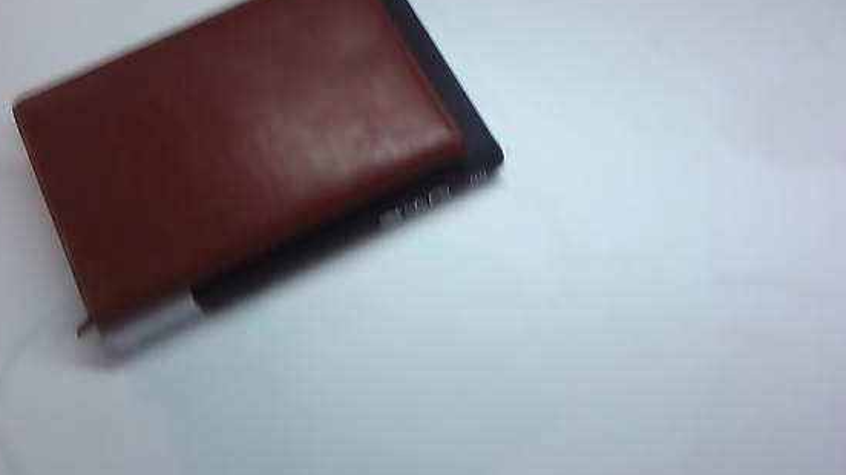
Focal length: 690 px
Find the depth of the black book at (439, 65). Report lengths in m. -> 0.421 m.
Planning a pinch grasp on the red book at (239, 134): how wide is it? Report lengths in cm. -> 15.6 cm.
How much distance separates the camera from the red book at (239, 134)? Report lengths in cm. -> 39.2 cm.
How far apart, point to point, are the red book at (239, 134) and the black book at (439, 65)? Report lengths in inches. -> 5.0 in.
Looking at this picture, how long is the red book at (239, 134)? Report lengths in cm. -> 24.2 cm.
